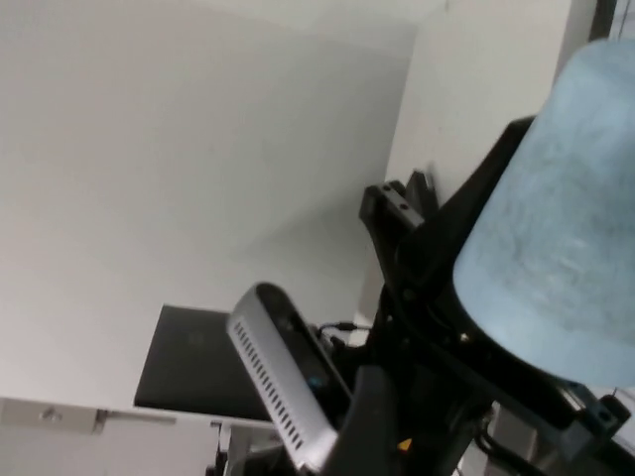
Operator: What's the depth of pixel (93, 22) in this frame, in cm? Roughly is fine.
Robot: 126 cm
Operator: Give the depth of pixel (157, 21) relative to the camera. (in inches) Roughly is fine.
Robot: 50 in
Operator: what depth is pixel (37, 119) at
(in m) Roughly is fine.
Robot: 1.29 m
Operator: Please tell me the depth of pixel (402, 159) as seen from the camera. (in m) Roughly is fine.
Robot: 1.18 m
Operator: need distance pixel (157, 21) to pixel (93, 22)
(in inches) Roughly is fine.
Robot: 5 in
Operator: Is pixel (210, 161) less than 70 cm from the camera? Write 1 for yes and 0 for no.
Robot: 0
